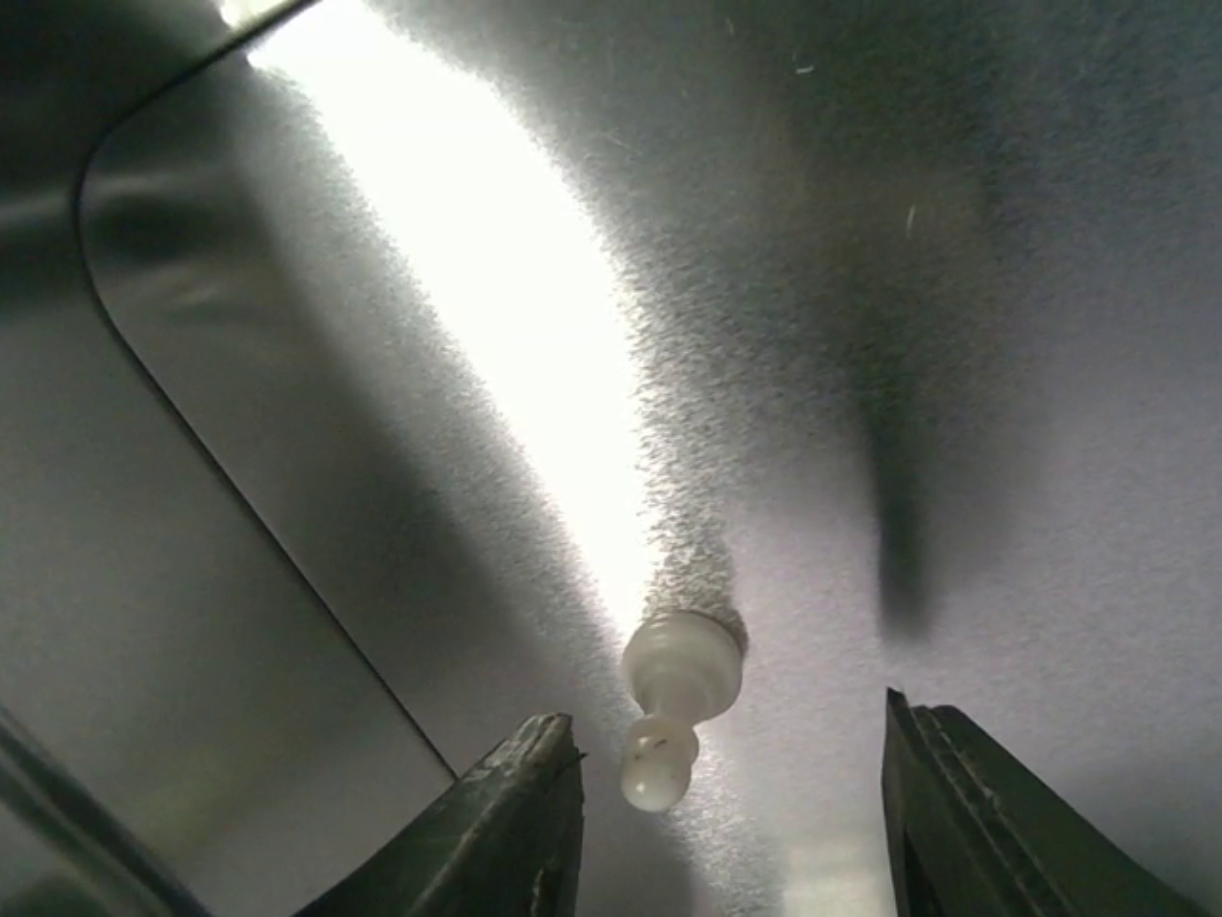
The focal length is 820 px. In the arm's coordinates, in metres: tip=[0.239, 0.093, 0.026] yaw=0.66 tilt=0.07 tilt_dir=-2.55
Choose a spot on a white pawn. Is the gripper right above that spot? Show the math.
White pawn: at (684, 658)
Where the gripper would land: (756, 677)
Offset right in the picture ≈ -0.009 m
Offset up in the picture ≈ 0.007 m
Picture right, in the arm's axes = (cos(yaw), sin(yaw)) = (cos(0.66), sin(0.66)) = (0.790, 0.613)
Picture up, in the arm's axes = (-sin(yaw), cos(yaw)) = (-0.613, 0.790)
Move = offset right × picture right + offset up × picture up = -0.009 × (0.790, 0.613) + 0.007 × (-0.613, 0.790) = (-0.011, 0.000) m
Target = tip + move = (0.239, 0.093) + (-0.011, 0.000) = (0.228, 0.093) m
Length of the move = √((-0.011)² + 0.000²) = 0.011 m
Lined up (within 0.02 m)? 0.011 < 0.02, so yes
